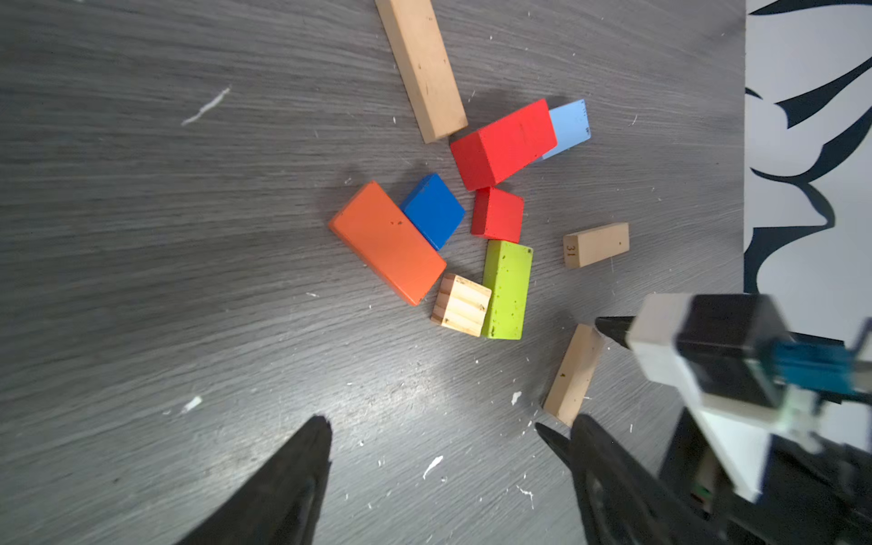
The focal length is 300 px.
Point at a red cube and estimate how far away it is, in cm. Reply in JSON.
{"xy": [497, 215], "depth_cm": 19.6}
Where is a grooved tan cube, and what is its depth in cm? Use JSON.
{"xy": [461, 305], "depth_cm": 18.4}
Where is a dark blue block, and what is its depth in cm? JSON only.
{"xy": [434, 210], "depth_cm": 17.1}
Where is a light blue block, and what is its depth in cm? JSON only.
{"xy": [571, 125], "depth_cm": 22.7}
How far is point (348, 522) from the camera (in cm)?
16.5
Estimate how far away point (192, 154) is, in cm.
12.4
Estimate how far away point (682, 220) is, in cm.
36.8
